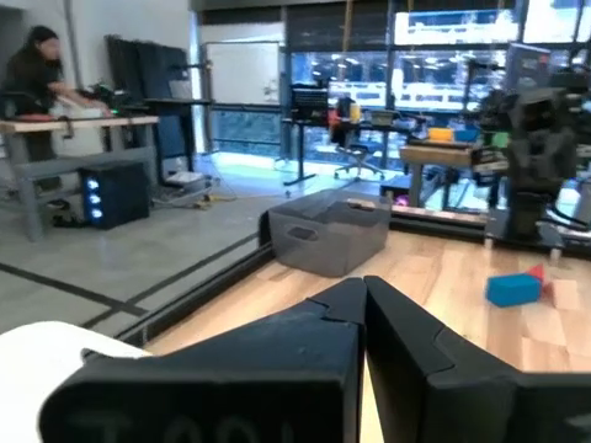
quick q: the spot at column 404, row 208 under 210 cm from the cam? yes
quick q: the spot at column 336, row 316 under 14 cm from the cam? yes
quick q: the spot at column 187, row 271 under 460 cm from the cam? yes
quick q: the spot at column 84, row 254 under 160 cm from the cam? no
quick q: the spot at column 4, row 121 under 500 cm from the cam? yes
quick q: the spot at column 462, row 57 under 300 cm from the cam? no
